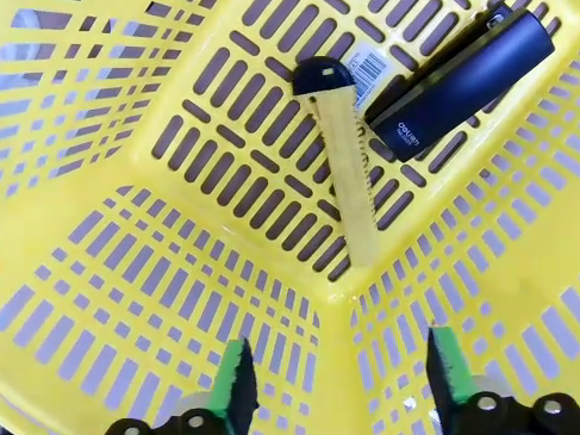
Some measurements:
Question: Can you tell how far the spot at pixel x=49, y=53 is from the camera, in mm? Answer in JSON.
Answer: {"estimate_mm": 133}

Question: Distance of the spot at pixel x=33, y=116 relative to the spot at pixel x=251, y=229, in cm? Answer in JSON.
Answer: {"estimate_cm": 17.6}

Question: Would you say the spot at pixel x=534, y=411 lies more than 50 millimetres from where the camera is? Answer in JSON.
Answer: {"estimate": true}

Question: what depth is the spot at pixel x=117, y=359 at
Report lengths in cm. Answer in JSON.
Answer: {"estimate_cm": 18.3}

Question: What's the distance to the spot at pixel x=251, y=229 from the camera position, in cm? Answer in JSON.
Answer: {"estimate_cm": 30.2}

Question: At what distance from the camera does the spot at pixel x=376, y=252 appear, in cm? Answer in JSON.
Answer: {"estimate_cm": 29.7}

